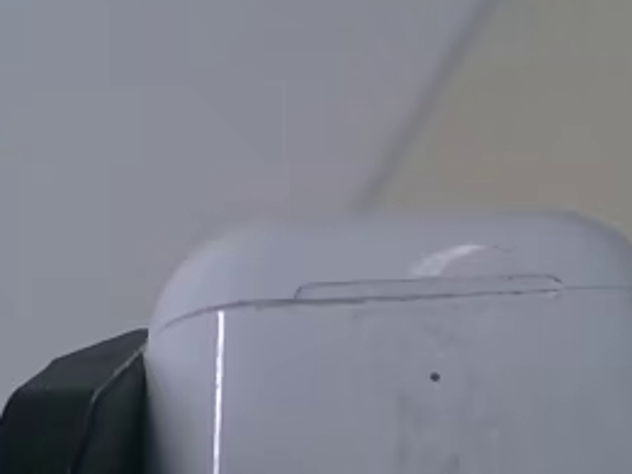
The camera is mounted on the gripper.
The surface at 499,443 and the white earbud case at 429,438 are 0.6 cm apart.
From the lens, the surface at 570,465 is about 7.9 cm away.
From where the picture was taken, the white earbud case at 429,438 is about 8.0 cm away.
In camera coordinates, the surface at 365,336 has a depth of 8.6 cm.
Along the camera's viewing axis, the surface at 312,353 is 8.5 cm out.
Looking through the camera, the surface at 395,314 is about 8.7 cm away.
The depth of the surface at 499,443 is 8.0 cm.
